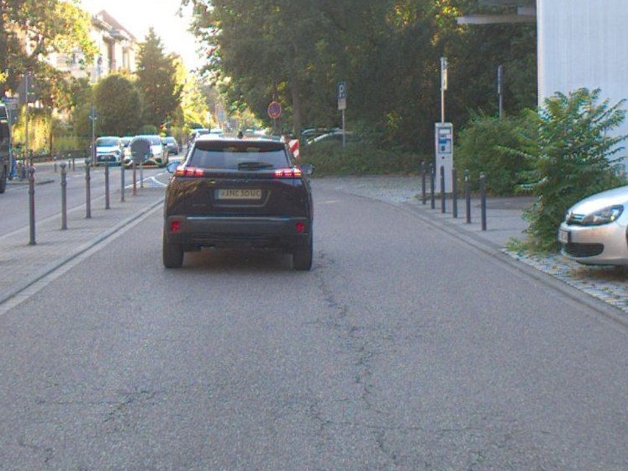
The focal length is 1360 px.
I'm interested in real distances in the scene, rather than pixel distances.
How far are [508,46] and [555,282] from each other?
31.7 m

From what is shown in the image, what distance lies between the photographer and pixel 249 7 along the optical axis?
59726 millimetres

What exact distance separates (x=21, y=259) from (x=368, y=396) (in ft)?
30.0

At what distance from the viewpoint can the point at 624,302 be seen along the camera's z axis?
41.4 ft

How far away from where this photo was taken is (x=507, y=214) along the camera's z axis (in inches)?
1013

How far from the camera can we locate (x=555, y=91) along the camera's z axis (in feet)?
67.6

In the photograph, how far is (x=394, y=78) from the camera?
4941cm

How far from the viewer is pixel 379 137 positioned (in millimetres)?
50602

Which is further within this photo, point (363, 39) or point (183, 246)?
point (363, 39)

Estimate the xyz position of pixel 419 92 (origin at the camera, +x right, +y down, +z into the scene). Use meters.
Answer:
(3.87, -4.99, 49.34)

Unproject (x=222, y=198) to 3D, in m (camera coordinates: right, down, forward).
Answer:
(-1.02, -0.40, 15.05)

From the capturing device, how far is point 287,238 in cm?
1505

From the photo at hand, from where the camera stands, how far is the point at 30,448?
6817 millimetres

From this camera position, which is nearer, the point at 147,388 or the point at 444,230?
the point at 147,388

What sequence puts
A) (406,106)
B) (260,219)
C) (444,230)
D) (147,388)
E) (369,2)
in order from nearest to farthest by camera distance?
(147,388) → (260,219) → (444,230) → (406,106) → (369,2)

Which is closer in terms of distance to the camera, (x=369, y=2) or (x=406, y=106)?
(x=406, y=106)

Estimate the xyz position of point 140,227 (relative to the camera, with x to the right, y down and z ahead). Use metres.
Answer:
(-2.86, -0.13, 22.47)

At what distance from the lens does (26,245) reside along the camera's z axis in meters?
19.1

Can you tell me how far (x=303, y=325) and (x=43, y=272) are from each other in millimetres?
4618

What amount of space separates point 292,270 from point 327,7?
4404 cm

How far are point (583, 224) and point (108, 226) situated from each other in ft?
31.2

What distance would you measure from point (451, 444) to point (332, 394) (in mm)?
1499

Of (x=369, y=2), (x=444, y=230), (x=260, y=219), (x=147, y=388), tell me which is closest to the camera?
(x=147, y=388)
